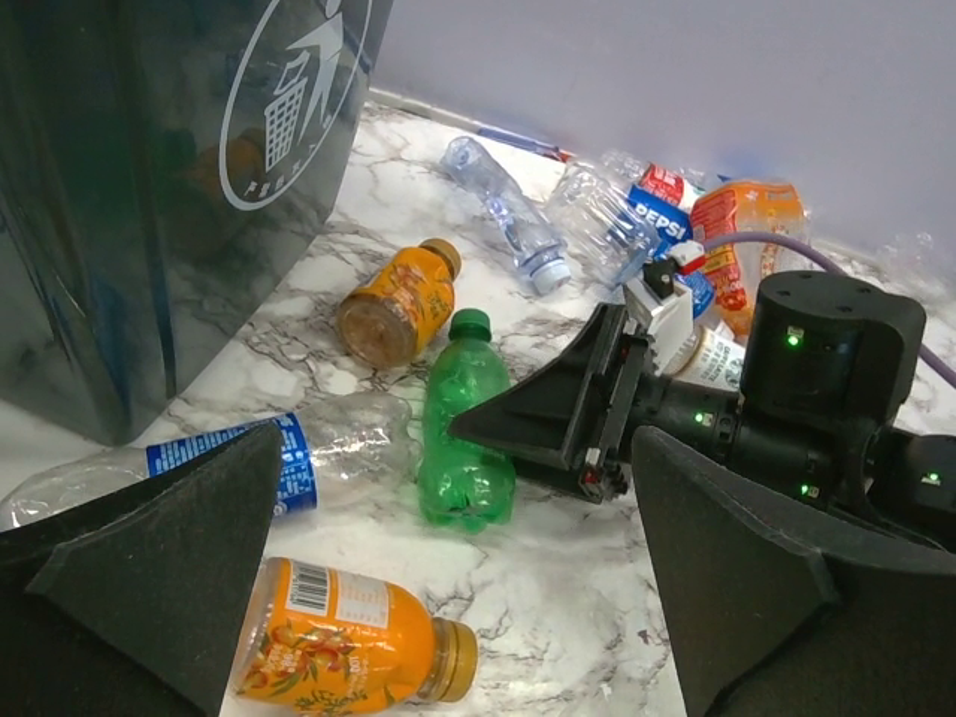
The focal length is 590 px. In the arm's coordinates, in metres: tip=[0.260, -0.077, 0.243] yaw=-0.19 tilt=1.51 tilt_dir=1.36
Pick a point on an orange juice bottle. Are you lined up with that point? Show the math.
Orange juice bottle: at (336, 643)
Where the gripper would land if lowered straight down: (348, 603)
Error right in the picture ≈ -0.003 m
Error up in the picture ≈ -0.018 m
Picture right, in the arm's axes = (cos(yaw), sin(yaw)) = (cos(-0.19), sin(-0.19)) = (0.982, -0.189)
Picture up, in the arm's axes = (-sin(yaw), cos(yaw)) = (0.189, 0.982)
Move = error right × picture right + error up × picture up = -0.003 × (0.982, -0.189) + (-0.018) × (0.189, 0.982) = (-0.006, -0.017) m
Goal = tip + move = (0.260, -0.077) + (-0.006, -0.017) = (0.254, -0.094) m
Length of the move = √((-0.006)² + (-0.017)²) = 0.018 m
Lined up (within 0.02 m)? 0.018 < 0.02, so yes
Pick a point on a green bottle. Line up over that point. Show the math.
Green bottle: at (466, 478)
Where the gripper would land if lowered straight down: (348, 603)
Error right in the picture ≈ 0.061 m
Error up in the picture ≈ 0.079 m
Picture right, in the arm's axes = (cos(yaw), sin(yaw)) = (cos(-0.19), sin(-0.19)) = (0.982, -0.189)
Picture up, in the arm's axes = (-sin(yaw), cos(yaw)) = (0.189, 0.982)
Move = error right × picture right + error up × picture up = 0.061 × (0.982, -0.189) + 0.079 × (0.189, 0.982) = (0.075, 0.066) m
Goal = tip + move = (0.260, -0.077) + (0.075, 0.066) = (0.335, -0.011) m
Length of the move = √(0.075² + 0.066²) = 0.100 m
Already lined up (within 0.02 m)? 0.100 ≥ 0.02, so no
